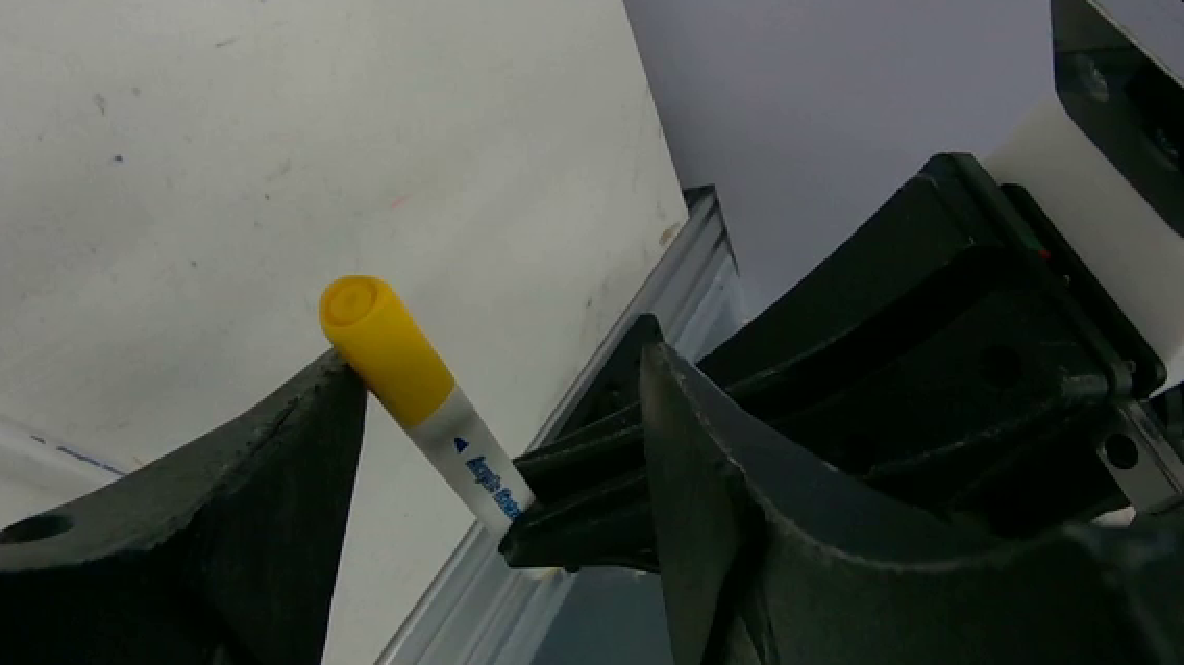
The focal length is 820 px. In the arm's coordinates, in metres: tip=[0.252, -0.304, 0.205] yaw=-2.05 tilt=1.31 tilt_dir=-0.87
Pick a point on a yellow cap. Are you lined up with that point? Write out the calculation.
Yellow cap: pixel (367, 322)
Spot straight below the gripper: (12, 380)
Gap right in the image ≈ -0.030 m (as if seen from straight overhead; perspective puts the point's pixel right of the landing spot)
Gap up in the image ≈ 0.002 m
Image right, in the arm's axes = (cos(yaw), sin(yaw)) = (cos(-2.05), sin(-2.05)) = (-0.461, -0.887)
Image up, in the arm's axes = (-sin(yaw), cos(yaw)) = (0.887, -0.461)
Move = gap right · image right + gap up · image up = -0.030 · (-0.461, -0.887) + 0.002 · (0.887, -0.461) = (0.016, 0.026) m
Target = tip + move = (0.252, -0.304) + (0.016, 0.026) = (0.268, -0.278) m
Distance to move = √(0.016² + 0.026²) = 0.031 m
Lined up (within 0.02 m)? 0.031 ≥ 0.02, so no
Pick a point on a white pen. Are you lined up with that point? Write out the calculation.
White pen: pixel (1, 447)
Spot straight below the gripper: (12, 380)
Gap right in the image ≈ 0.000 m
Gap up in the image ≈ -0.020 m
Image right, in the arm's axes = (cos(yaw), sin(yaw)) = (cos(-2.05), sin(-2.05)) = (-0.461, -0.887)
Image up, in the arm's axes = (-sin(yaw), cos(yaw)) = (0.887, -0.461)
Move = gap right · image right + gap up · image up = 0.000 · (-0.461, -0.887) + (-0.020) · (0.887, -0.461) = (-0.018, 0.009) m
Target = tip + move = (0.252, -0.304) + (-0.018, 0.009) = (0.234, -0.295) m
Distance to move = √((-0.018)² + 0.009²) = 0.02012 m
Lined up (within 0.02 m)? 0.02012 ≥ 0.02, so no
